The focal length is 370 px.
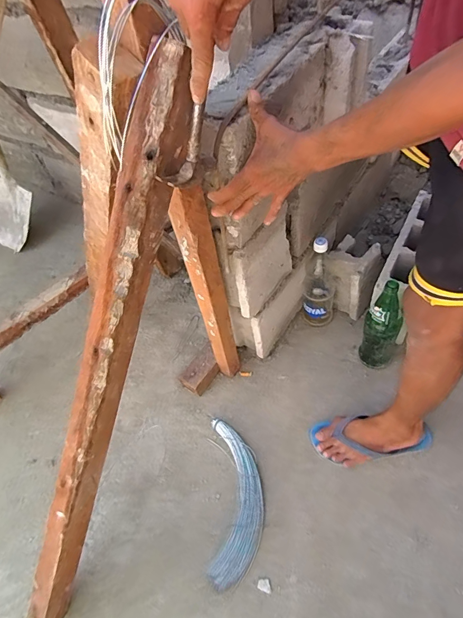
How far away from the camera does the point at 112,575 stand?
77.6 cm

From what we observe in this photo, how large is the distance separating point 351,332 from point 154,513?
0.67 m

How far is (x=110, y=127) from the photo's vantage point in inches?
15.74

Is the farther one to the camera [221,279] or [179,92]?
[221,279]

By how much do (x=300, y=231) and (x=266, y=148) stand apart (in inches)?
14.52

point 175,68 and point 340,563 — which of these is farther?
point 340,563

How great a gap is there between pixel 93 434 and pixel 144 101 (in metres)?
0.45

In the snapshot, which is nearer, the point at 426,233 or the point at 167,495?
the point at 426,233

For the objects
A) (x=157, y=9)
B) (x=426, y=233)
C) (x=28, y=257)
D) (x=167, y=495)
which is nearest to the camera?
(x=157, y=9)

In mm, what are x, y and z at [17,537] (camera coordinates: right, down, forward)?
(-481, 511, 841)

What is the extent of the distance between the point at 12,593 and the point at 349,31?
124.9 centimetres

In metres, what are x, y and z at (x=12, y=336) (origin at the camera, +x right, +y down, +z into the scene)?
(-0.536, 0.067, 0.909)

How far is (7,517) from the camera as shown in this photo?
867 millimetres

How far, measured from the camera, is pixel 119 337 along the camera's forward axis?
49.0 cm

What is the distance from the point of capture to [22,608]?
764 mm

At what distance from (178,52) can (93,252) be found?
47.1 cm

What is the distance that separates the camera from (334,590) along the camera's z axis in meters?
0.73

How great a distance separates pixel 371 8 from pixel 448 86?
138.7cm

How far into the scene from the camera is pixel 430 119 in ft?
0.96

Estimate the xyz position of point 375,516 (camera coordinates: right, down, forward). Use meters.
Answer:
(0.301, 0.432, 0.792)

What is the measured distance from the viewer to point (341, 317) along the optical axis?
1.08 metres

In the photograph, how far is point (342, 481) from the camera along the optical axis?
2.700 feet

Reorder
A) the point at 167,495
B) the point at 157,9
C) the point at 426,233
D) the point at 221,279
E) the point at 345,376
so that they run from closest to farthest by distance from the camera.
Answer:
the point at 157,9
the point at 426,233
the point at 221,279
the point at 167,495
the point at 345,376
